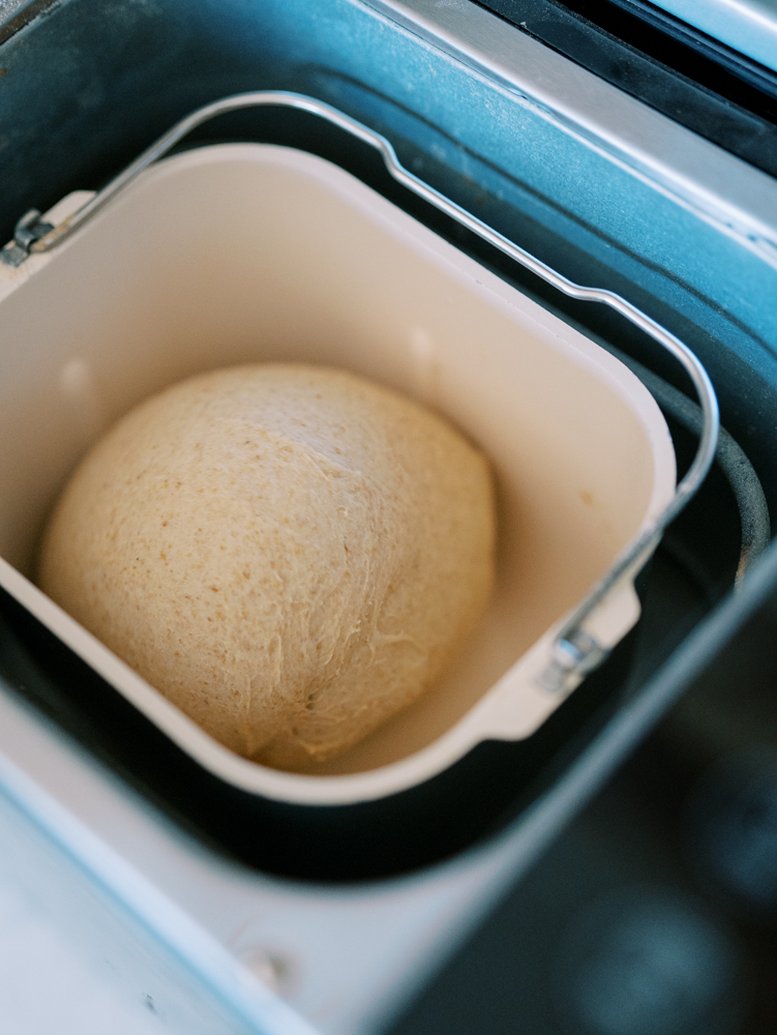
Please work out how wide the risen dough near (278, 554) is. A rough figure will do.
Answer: 126 millimeters
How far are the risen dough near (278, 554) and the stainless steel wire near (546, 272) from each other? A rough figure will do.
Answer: 105 millimeters
